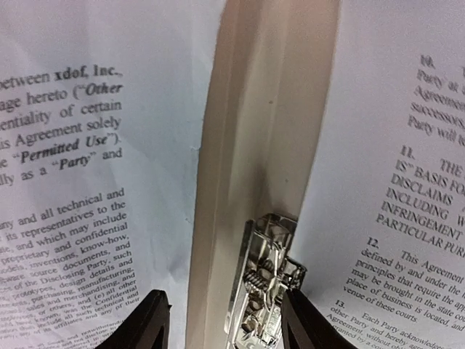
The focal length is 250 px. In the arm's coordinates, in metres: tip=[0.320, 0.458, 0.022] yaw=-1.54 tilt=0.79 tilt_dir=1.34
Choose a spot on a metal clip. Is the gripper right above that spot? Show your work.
Metal clip: pixel (267, 273)
Going straight down, the gripper lands at: (257, 278)
Offset right in the image ~ 0.004 m
Offset up in the image ~ 0.005 m
Image right, in the arm's axes = (cos(yaw), sin(yaw)) = (cos(-1.54), sin(-1.54)) = (0.031, -1.000)
Image up, in the arm's axes = (-sin(yaw), cos(yaw)) = (1.000, 0.031)
Move = offset right * image right + offset up * image up = 0.004 * (0.031, -1.000) + 0.005 * (1.000, 0.031) = (0.005, -0.004) m
New position = tip + move = (0.320, 0.458) + (0.005, -0.004) = (0.325, 0.454) m
Distance to move = sqrt(0.005**2 + (-0.004)**2) = 0.006 m
Lined up (within 0.02 m)? 0.006 < 0.02, so yes
